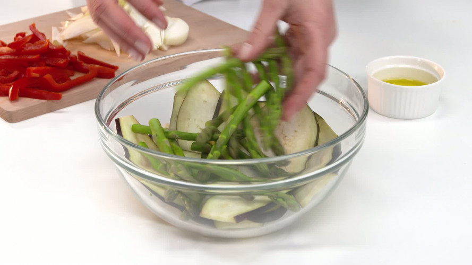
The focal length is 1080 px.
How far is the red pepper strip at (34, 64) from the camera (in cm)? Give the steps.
Opposite edges: (27, 64), (45, 63)
True size ≈ 2.0 cm
Apparent size = √((45 − 27)² + (64 − 63)²) = 18 px
Distance from the camera = focal length × true size / apparent size = 1080 × 2.0 / 18 = 120.0 cm
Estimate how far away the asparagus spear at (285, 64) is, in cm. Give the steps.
Opposite edges: (277, 29), (288, 90)
True size ≈ 5.5 cm
Apparent size = √((288 − 277)² + (90 − 29)²) = 62 px
Distance from the camera = focal length × true size / apparent size = 1080 × 5.5 / 62 = 95.8 cm
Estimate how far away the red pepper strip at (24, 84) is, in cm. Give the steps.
Opposite edges: (9, 99), (38, 77)
True size ≈ 3.9 cm
Apparent size = √((38 − 9)² + (99 − 77)²) = 36 px
Distance from the camera = focal length × true size / apparent size = 1080 × 3.9 / 36 = 117.0 cm
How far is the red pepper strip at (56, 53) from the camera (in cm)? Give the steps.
Opposite edges: (44, 53), (69, 55)
True size ≈ 2.8 cm
Apparent size = √((69 − 44)² + (55 − 53)²) = 25 px
Distance from the camera = focal length × true size / apparent size = 1080 × 2.8 / 25 = 121.0 cm
